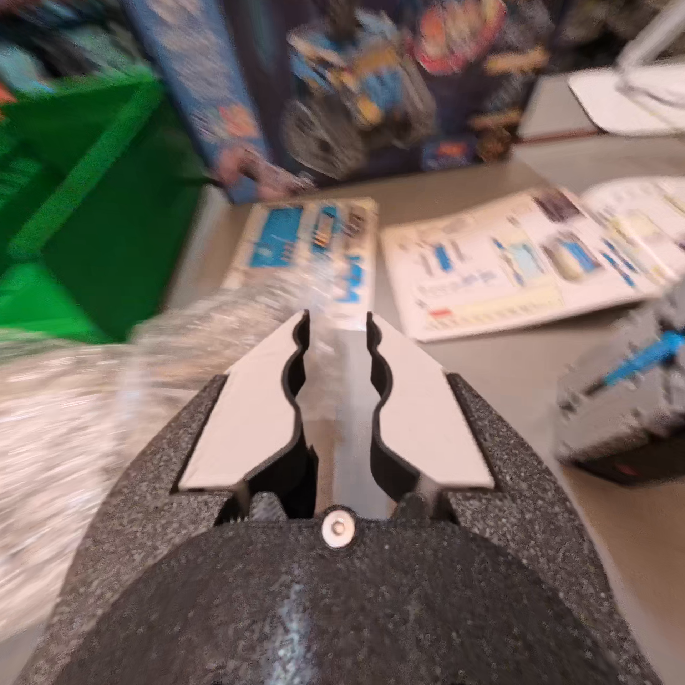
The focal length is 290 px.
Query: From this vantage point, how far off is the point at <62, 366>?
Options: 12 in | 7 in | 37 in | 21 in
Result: 7 in
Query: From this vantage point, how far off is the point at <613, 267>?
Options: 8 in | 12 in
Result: 8 in
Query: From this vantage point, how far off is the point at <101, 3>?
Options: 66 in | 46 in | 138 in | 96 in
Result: 46 in
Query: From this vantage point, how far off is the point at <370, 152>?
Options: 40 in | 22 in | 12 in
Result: 12 in
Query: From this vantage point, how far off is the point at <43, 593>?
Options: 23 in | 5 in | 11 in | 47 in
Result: 5 in
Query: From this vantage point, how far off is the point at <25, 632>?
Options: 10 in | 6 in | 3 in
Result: 6 in
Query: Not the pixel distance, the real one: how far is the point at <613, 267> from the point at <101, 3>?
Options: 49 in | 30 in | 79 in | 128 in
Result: 79 in
